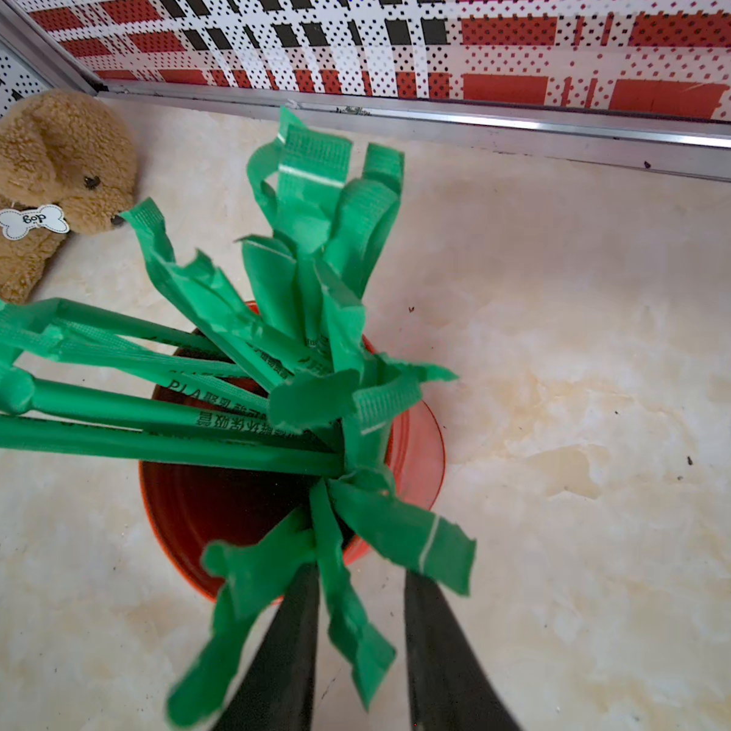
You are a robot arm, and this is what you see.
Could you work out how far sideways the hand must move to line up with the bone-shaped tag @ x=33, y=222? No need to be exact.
Left: 0.30 m.
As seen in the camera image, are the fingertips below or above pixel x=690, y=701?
Above.
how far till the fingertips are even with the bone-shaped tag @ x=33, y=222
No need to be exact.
Roughly 0.33 m.
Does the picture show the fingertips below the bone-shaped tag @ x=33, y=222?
Yes.
